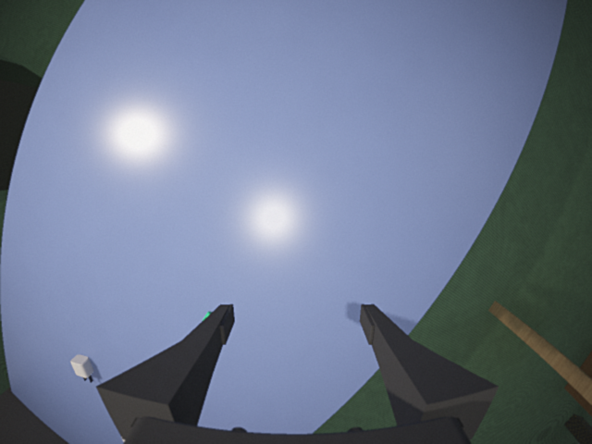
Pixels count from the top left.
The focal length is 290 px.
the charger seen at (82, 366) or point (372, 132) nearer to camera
Point (372, 132)

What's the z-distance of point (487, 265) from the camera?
104.7 cm

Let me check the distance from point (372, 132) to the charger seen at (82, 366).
44.2 cm

